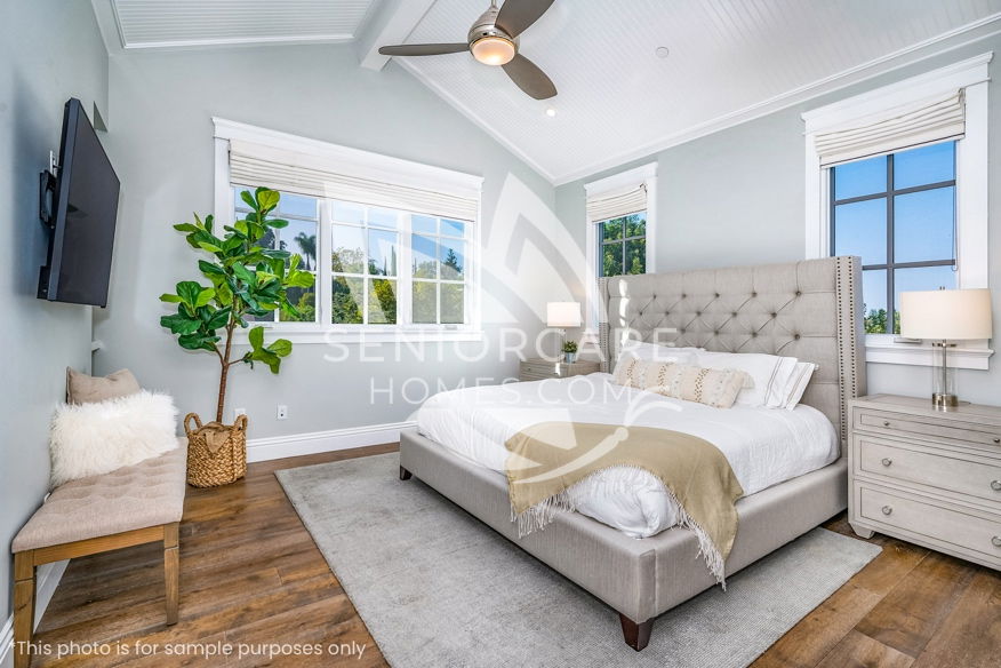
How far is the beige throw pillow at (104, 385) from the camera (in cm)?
233.4
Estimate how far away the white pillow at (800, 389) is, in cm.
277.7
